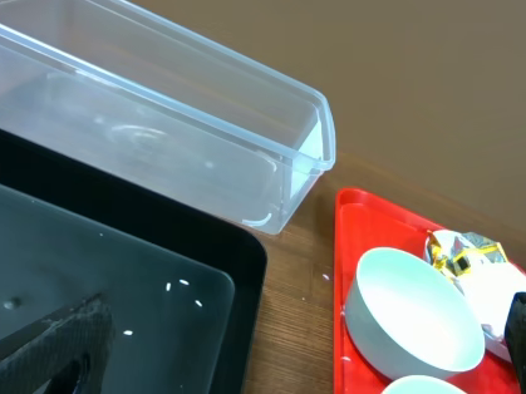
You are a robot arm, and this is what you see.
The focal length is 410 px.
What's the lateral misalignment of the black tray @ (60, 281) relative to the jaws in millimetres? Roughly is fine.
It comes to 157 millimeters left.
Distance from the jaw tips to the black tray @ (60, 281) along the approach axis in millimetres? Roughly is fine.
Looks like 125 millimeters.
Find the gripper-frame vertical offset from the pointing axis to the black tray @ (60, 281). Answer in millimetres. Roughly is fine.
It's 102 millimeters down in the gripper's frame.
